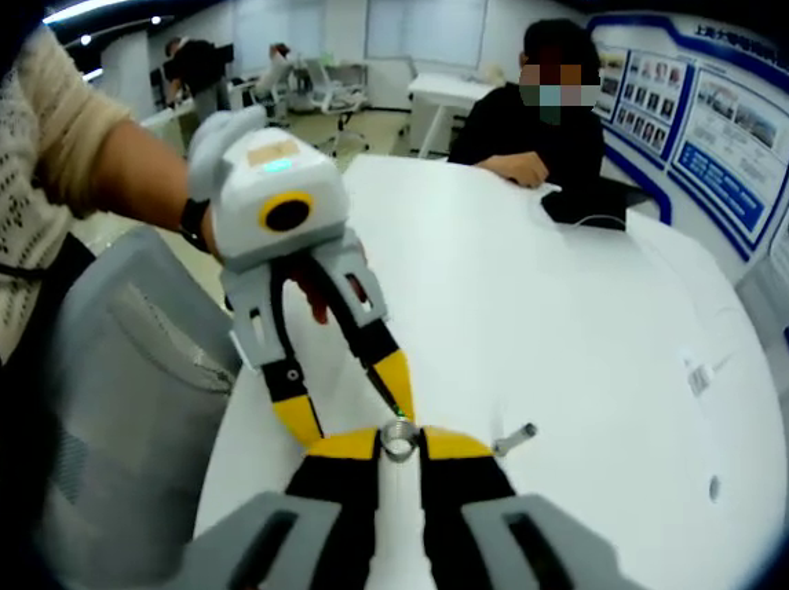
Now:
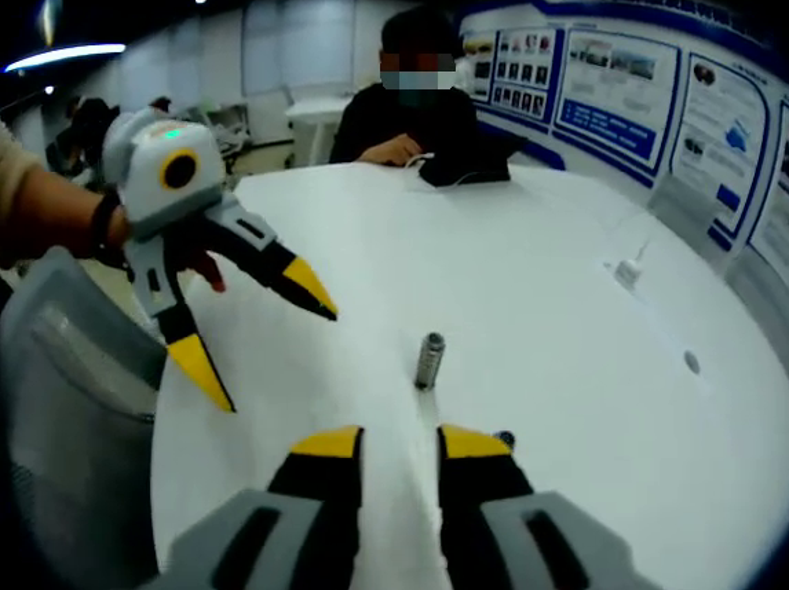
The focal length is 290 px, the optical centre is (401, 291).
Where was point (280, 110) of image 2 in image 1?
[401, 80]
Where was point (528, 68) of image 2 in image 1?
[655, 97]
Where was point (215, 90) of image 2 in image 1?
[336, 46]
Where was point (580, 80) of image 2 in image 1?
[703, 125]
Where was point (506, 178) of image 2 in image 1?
[622, 228]
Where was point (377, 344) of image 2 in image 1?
[462, 401]
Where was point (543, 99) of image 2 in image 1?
[664, 134]
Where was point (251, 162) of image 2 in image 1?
[365, 123]
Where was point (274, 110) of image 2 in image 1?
[396, 78]
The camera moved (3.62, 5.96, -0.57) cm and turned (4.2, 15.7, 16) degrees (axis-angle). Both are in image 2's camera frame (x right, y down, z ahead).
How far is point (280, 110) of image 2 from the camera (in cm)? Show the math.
Match in image 1: (401, 80)
Lens distortion: too large to triangulate
Depth ~ 339.1 cm
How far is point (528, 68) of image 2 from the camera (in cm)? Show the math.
Match in image 1: (655, 97)
Lens distortion: too large to triangulate
Depth ~ 214.4 cm
